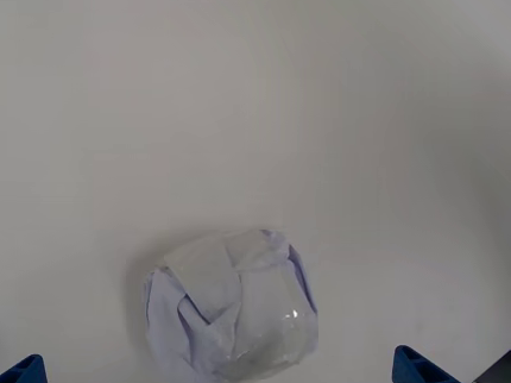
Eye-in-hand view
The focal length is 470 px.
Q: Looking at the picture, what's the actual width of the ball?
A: It's about 0.076 m across.
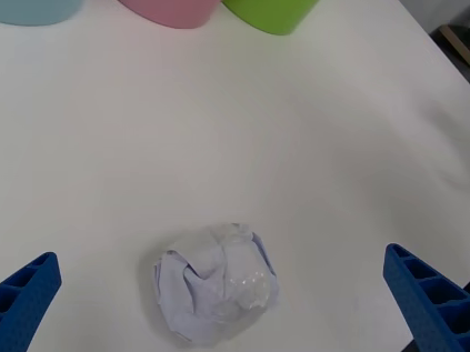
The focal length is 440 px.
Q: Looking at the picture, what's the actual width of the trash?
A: It's about 0.076 m across.
